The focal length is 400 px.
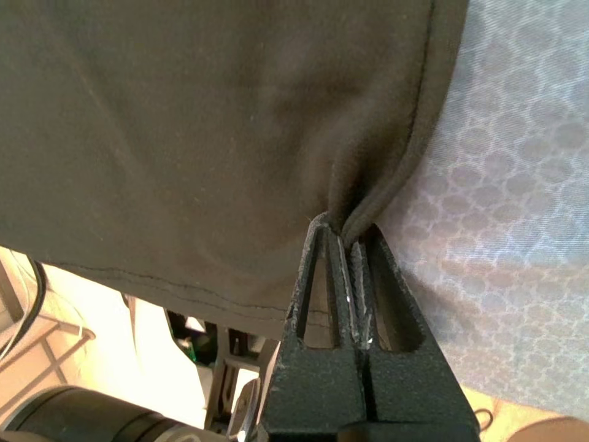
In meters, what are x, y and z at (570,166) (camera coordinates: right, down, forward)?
(0.065, -0.013, 0.089)

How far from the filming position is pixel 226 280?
0.537 feet

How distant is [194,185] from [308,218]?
4.1 cm

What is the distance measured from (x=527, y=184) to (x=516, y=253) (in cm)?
2.0

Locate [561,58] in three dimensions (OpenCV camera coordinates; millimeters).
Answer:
(56, -34, 81)

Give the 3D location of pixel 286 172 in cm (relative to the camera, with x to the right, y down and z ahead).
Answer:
(-0.2, -1.5, 12.1)

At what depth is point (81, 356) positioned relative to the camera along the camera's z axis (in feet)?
4.82

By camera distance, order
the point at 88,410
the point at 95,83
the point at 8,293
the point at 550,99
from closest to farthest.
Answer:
1. the point at 550,99
2. the point at 95,83
3. the point at 88,410
4. the point at 8,293

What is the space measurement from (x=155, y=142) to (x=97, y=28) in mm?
37

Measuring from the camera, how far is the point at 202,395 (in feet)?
2.64

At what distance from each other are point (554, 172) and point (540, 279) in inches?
1.23

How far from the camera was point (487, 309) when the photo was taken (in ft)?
0.38

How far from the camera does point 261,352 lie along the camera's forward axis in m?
0.68

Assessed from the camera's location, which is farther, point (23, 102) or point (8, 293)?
point (8, 293)

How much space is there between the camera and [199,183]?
13.6cm

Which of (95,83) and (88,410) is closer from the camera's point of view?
(95,83)

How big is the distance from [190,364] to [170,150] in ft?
2.40

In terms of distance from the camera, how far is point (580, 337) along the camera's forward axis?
111 millimetres

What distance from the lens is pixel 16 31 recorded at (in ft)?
0.46

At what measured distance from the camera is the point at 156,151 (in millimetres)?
136

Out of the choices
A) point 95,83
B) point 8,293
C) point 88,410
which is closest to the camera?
point 95,83

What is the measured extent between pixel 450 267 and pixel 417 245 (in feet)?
0.04

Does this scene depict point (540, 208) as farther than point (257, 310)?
No
